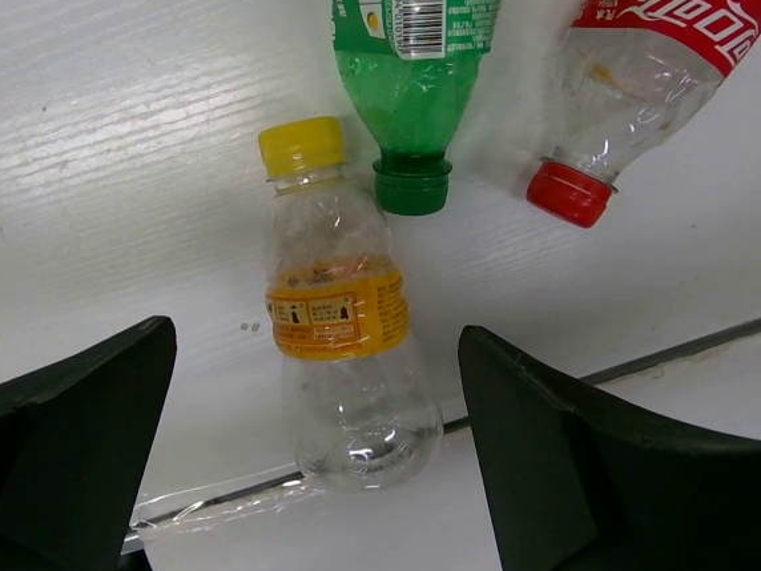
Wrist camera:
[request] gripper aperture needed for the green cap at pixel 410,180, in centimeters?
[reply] 2.9 centimeters
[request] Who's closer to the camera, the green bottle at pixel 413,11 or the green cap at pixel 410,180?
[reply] the green bottle
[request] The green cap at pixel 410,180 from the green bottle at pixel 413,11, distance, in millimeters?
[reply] 63 millimeters
